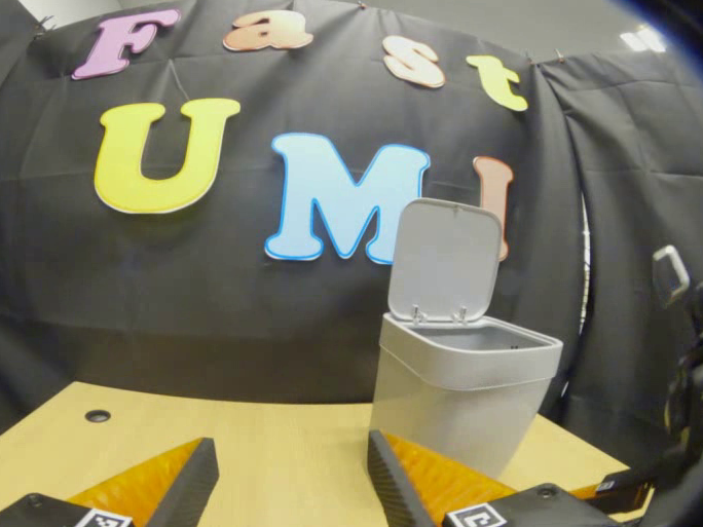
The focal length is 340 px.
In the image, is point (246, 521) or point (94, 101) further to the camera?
point (94, 101)

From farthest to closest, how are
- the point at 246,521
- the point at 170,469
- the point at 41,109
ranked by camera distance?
1. the point at 41,109
2. the point at 246,521
3. the point at 170,469

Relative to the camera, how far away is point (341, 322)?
2.314ft

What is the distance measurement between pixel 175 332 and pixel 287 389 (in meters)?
0.294

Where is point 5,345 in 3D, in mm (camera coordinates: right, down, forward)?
(-869, 216, 458)

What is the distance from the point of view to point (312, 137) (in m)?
0.640

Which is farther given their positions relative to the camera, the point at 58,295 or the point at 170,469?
the point at 58,295

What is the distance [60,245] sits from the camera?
0.512 metres

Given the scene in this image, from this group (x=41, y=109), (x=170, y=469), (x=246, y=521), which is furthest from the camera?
(x=41, y=109)

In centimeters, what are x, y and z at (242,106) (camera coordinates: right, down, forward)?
(-21.3, -39.2, 60.7)

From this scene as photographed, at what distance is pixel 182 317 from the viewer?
60.7cm

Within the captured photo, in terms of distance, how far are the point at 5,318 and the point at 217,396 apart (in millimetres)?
614

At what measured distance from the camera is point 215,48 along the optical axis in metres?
0.573

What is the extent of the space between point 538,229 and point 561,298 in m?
0.243

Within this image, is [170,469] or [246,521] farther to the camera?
[246,521]

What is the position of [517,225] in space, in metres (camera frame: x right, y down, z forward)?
(0.423, -0.116, 0.754)

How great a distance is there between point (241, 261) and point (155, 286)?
191mm

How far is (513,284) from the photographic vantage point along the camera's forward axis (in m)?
0.757

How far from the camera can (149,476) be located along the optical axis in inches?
3.00

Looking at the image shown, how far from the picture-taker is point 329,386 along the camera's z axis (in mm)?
714

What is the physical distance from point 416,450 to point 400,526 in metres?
0.044

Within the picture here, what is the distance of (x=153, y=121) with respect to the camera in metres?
0.560

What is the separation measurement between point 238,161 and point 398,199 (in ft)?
1.135
